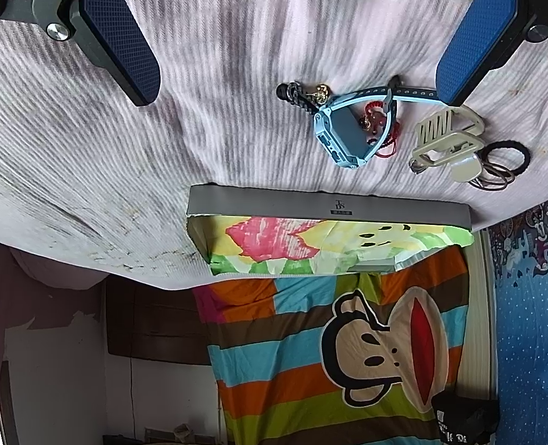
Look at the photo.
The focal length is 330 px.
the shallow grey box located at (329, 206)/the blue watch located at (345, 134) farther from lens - the shallow grey box
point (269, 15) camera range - 0.15 m
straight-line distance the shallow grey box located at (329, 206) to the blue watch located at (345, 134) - 0.12 m
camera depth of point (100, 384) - 1.56 m
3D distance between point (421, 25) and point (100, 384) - 2.10 m
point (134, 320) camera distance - 1.68 m
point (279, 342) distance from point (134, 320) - 0.83 m
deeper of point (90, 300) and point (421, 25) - point (90, 300)
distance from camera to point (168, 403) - 1.62 m
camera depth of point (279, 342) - 1.53 m
